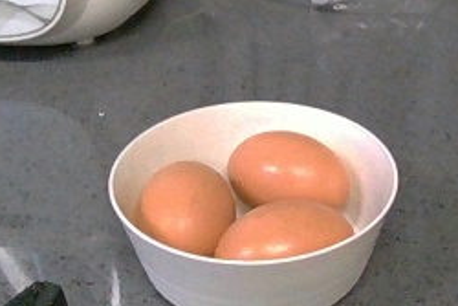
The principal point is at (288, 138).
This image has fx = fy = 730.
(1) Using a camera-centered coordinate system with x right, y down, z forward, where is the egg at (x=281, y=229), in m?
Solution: (-0.003, 0.034, 0.276)
